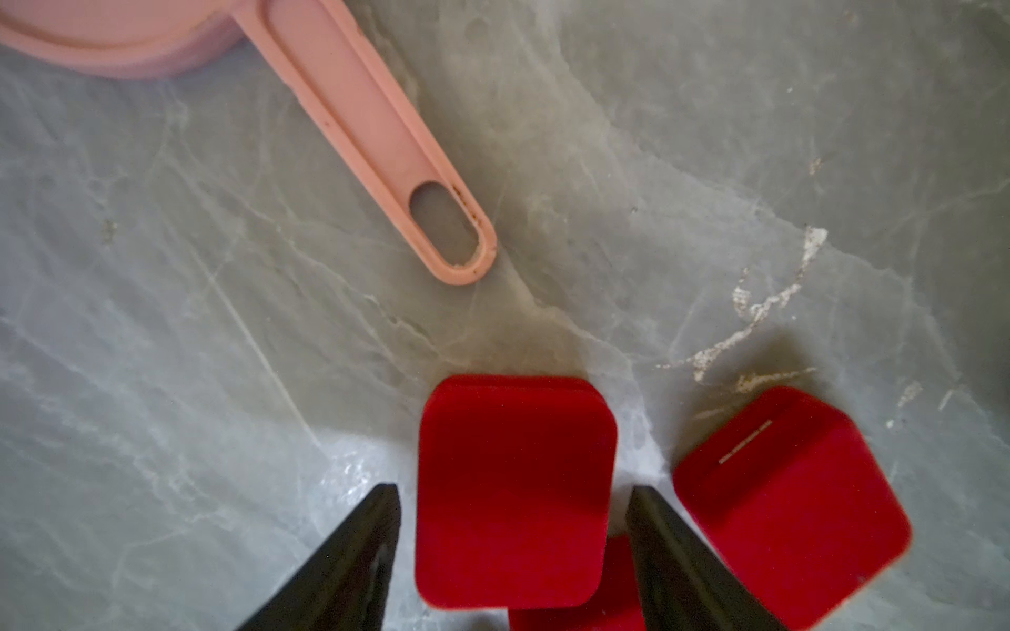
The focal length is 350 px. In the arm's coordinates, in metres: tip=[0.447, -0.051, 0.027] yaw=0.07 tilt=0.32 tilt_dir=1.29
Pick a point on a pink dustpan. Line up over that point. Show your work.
Pink dustpan: pixel (110, 38)
Going straight down, the gripper lands at: (508, 505)
Gap right in the picture ≈ -0.092 m
Gap up in the picture ≈ 0.110 m
Picture right, in the arm's axes = (cos(yaw), sin(yaw)) = (cos(0.07), sin(0.07)) = (0.998, 0.070)
Picture up, in the arm's axes = (-sin(yaw), cos(yaw)) = (-0.070, 0.998)
Move = gap right × picture right + gap up × picture up = -0.092 × (0.998, 0.070) + 0.110 × (-0.070, 0.998) = (-0.100, 0.103) m
Goal = tip + move = (0.447, -0.051) + (-0.100, 0.103) = (0.347, 0.052) m
Distance to move = √((-0.100)² + 0.103²) = 0.144 m
Lined up to begin with (within 0.02 m)? 0.144 ≥ 0.02, so no
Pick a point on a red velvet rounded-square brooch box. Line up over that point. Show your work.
Red velvet rounded-square brooch box: pixel (784, 489)
Going straight down, the gripper lands at: (508, 505)
Gap right in the picture ≈ 0.082 m
Gap up in the picture ≈ -0.003 m
Picture right, in the arm's axes = (cos(yaw), sin(yaw)) = (cos(0.07), sin(0.07)) = (0.998, 0.070)
Picture up, in the arm's axes = (-sin(yaw), cos(yaw)) = (-0.070, 0.998)
Move = gap right × picture right + gap up × picture up = 0.082 × (0.998, 0.070) + (-0.003) × (-0.070, 0.998) = (0.082, 0.003) m
Goal = tip + move = (0.447, -0.051) + (0.082, 0.003) = (0.529, -0.048) m
Distance to move = √(0.082² + 0.003²) = 0.082 m
Lined up to begin with (within 0.02 m)? 0.082 ≥ 0.02, so no
